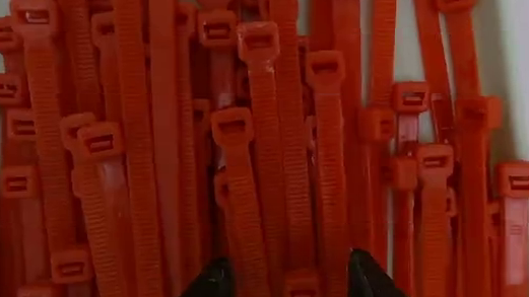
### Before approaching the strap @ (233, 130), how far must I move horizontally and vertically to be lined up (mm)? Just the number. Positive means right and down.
(-14, -31)

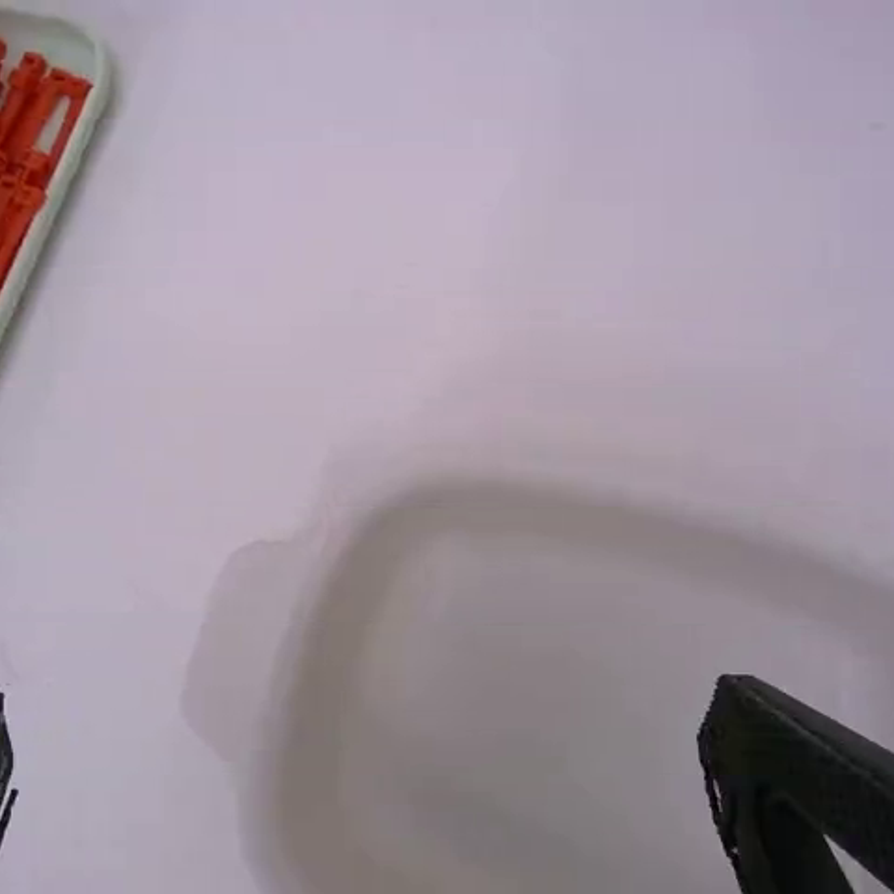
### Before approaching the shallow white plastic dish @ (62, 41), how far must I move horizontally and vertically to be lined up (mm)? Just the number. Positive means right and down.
(-129, -97)

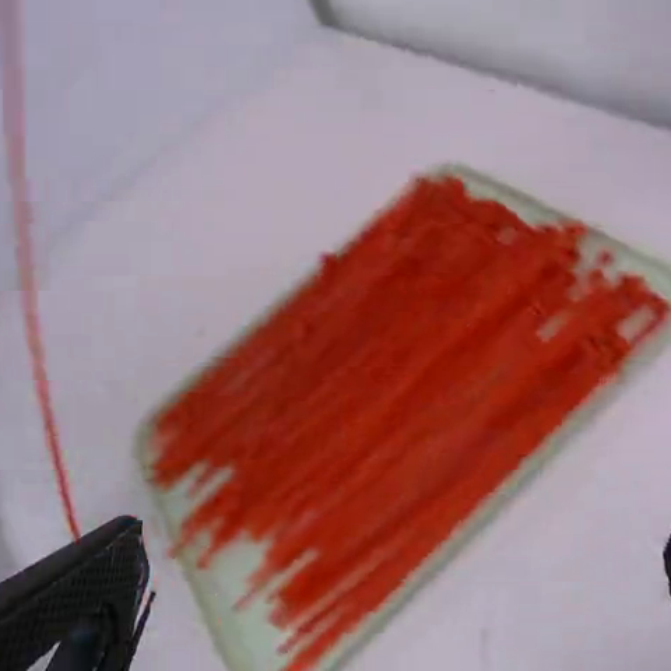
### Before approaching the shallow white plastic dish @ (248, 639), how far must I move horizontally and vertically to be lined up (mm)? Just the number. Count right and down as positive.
(-99, +237)

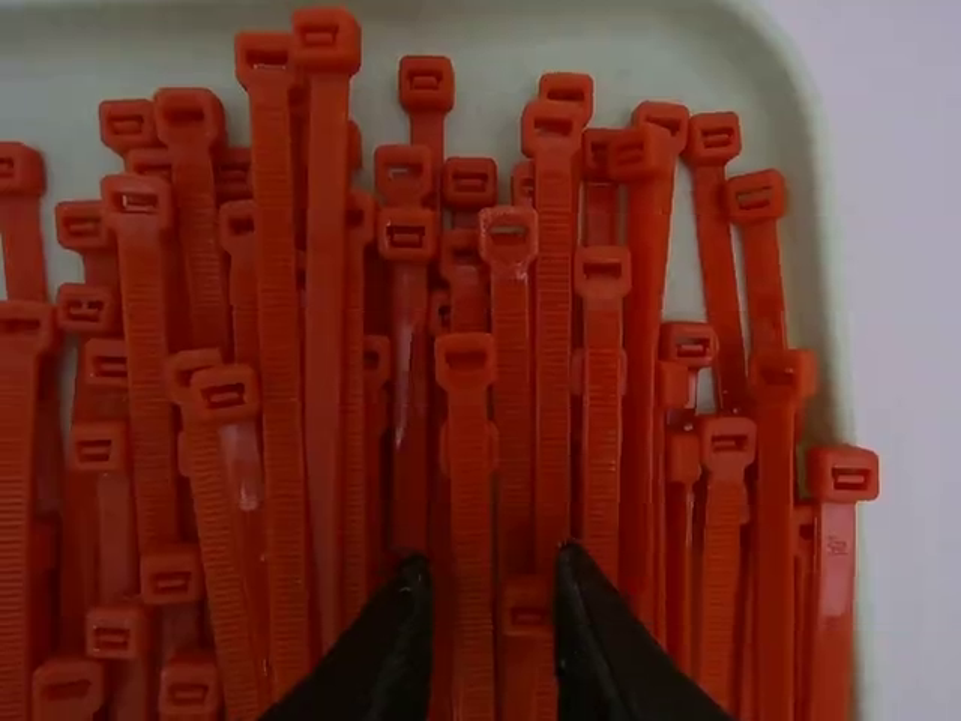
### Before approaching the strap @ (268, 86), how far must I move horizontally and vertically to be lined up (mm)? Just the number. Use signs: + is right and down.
(-35, -72)

